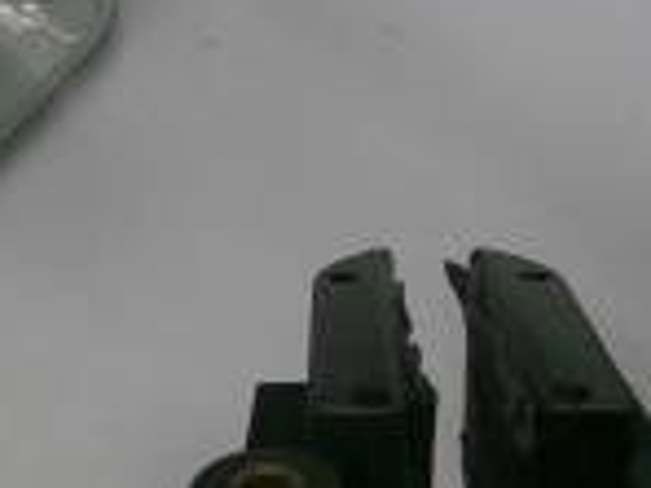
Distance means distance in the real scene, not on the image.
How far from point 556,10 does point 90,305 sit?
0.100 m

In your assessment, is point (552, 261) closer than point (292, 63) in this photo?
Yes

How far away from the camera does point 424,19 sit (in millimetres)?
179

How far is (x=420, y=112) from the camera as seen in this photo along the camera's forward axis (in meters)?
0.172

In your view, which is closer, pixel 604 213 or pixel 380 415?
pixel 380 415

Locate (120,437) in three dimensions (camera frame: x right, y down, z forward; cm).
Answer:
(-3.3, 3.1, 15.5)

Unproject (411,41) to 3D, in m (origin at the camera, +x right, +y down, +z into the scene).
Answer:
(0.016, -0.037, 0.178)

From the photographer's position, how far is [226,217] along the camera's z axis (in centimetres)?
16.8

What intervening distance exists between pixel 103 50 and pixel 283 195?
0.159ft

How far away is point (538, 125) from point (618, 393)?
0.331 ft

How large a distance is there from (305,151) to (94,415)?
0.190 ft

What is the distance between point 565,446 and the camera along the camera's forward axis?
0.236 feet

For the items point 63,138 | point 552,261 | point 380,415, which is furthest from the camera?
point 63,138

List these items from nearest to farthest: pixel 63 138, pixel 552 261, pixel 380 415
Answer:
1. pixel 380 415
2. pixel 552 261
3. pixel 63 138

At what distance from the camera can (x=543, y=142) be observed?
16.6cm

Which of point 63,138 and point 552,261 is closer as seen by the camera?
point 552,261

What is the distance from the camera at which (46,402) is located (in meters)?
0.159

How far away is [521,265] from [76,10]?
0.408 feet

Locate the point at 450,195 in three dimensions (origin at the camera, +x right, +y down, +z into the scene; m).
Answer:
(0.022, -0.008, 0.165)

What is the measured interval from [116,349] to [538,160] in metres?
0.079

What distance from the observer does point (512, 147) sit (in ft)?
0.547

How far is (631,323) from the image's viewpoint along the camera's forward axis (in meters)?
0.152

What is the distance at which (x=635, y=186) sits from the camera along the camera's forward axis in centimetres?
16.1
